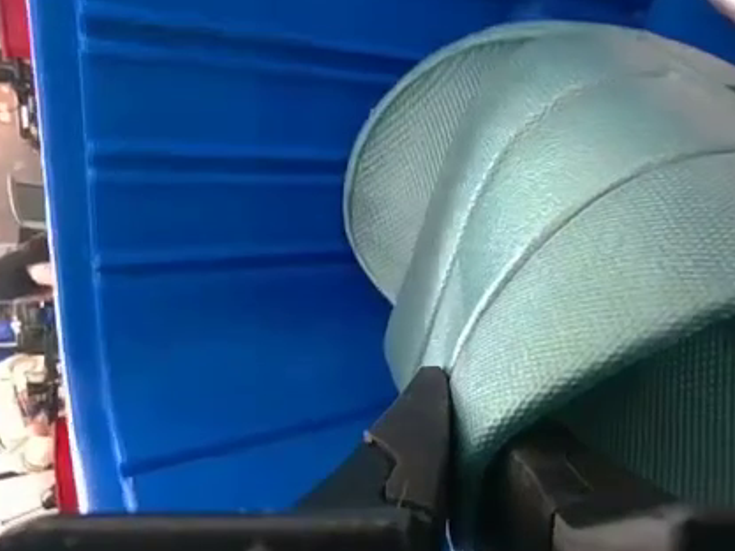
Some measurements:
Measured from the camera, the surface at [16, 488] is 3.48 metres away.
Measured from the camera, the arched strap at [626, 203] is 0.08 metres away.
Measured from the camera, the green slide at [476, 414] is 0.08 metres away.
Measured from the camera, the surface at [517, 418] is 0.08 metres away.
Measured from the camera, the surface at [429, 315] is 0.12 metres away.
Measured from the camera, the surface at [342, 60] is 0.15 metres away.
